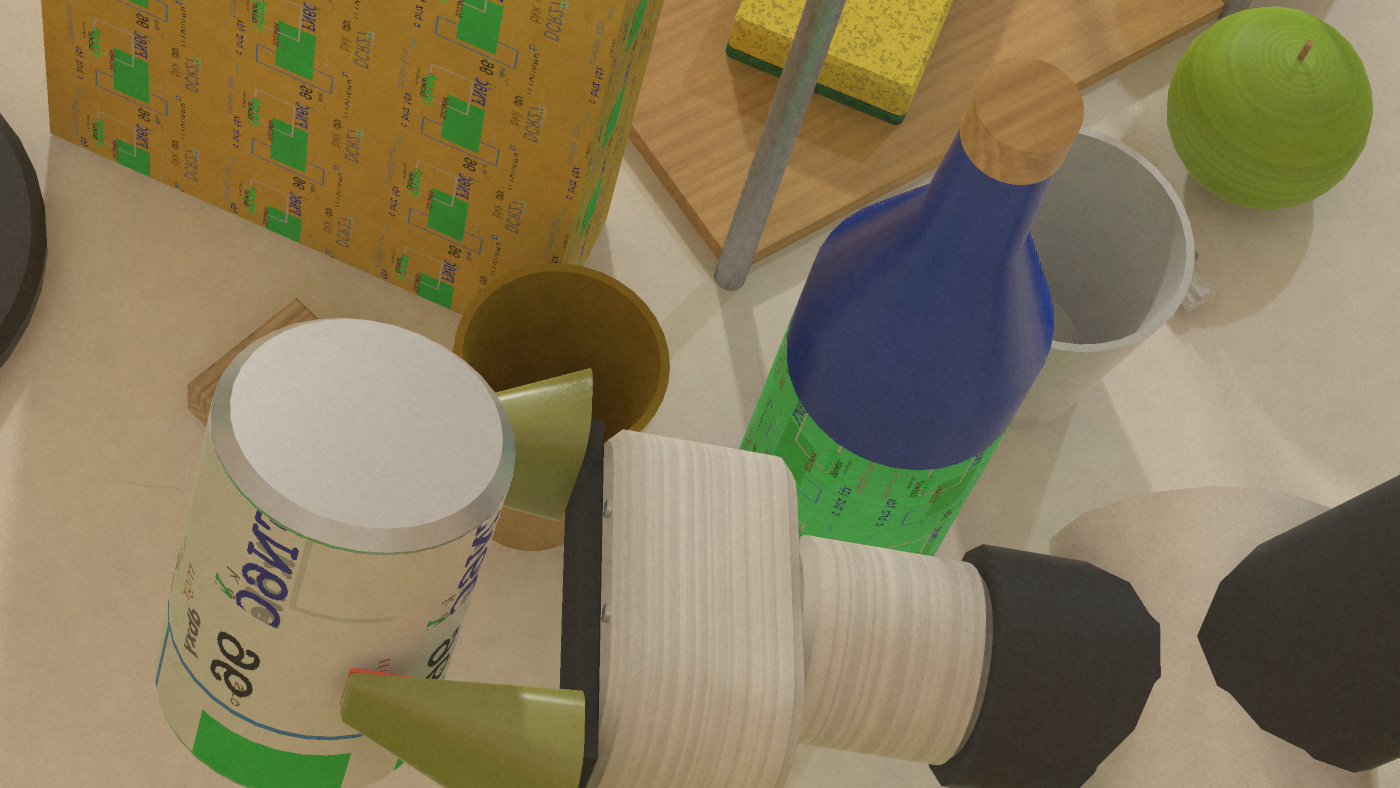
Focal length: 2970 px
**How far off is the bottle near (923, 327) from whoever took this picture? Measure in mm.**
Estimated at 856 millimetres.

**What's the as-the-crow-flies distance from the bottle near (923, 327) to the surface at (213, 746)? Measure in mm.**
Best guess: 240 millimetres.

**Length of the straight line joining the can near (326, 545) and the surface at (1215, 125)? Measure in mm.**
About 519 millimetres apart.

**Judging from the image, how far is the surface at (238, 213) from the surface at (189, 113)? Measure in mm.**
approx 58 millimetres

**ok so the surface at (167, 120) and the surface at (213, 746), which one is further away from the camera in this shot**
The surface at (167, 120) is more distant.

**Estimate, in the real 3D scene, the distance from the surface at (167, 120) to the surface at (583, 397). Measure in mm.**
Close to 317 millimetres.

**Of the can near (326, 545) and the surface at (238, 213), which one is farther from the camera?**
The surface at (238, 213) is the more distant one.

**Find the distance between the surface at (583, 397) and the camera. Measure in mm.**
Approximately 782 millimetres.

